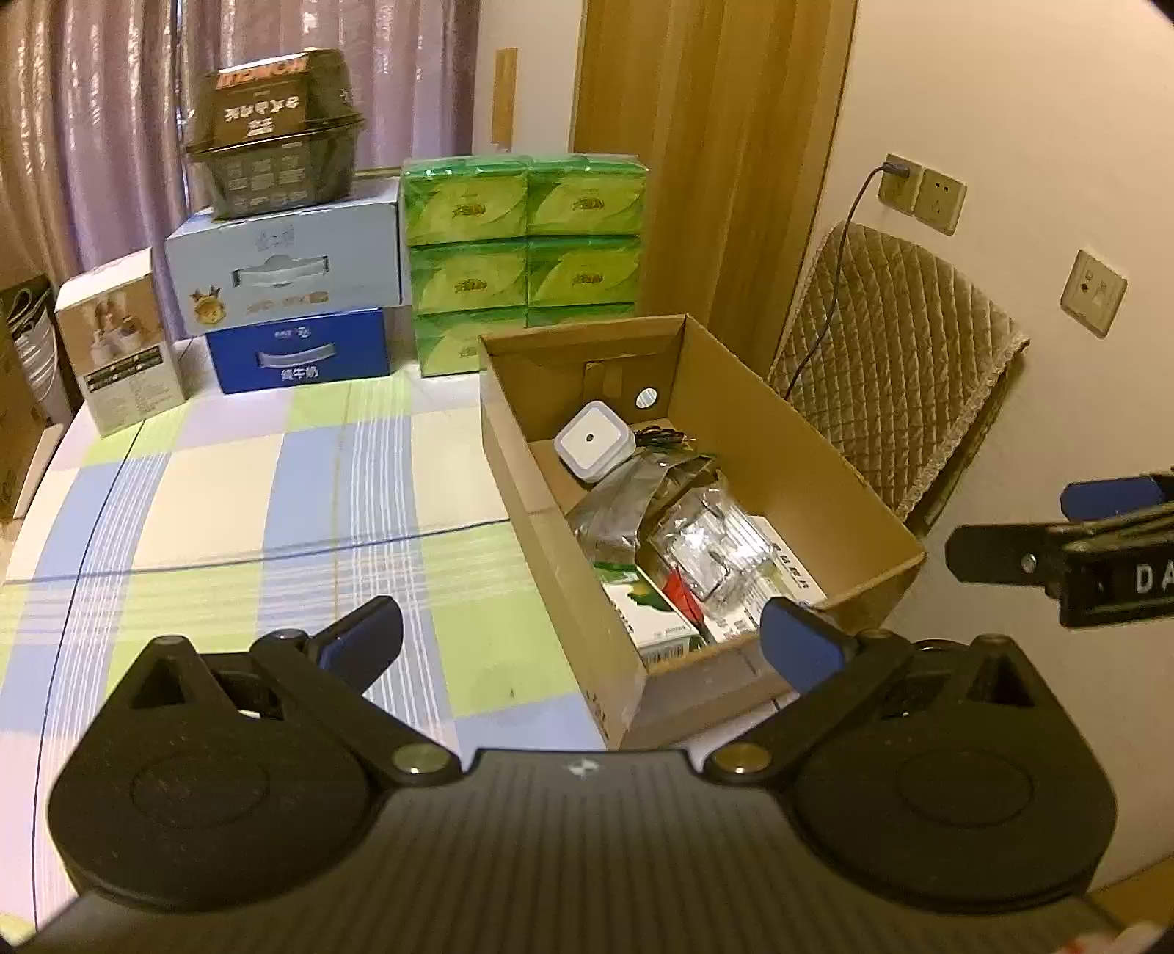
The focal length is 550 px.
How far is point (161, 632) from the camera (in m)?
0.337
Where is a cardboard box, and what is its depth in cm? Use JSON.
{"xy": [303, 263], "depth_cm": 50.7}
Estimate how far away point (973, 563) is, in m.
0.143
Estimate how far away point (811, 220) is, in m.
0.914
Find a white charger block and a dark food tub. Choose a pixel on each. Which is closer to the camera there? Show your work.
White charger block: at (596, 439), depth ≈ 50.3 cm
Dark food tub: at (275, 127), depth ≈ 40.1 cm
Depths: 40.1 < 50.3
Closer: dark food tub
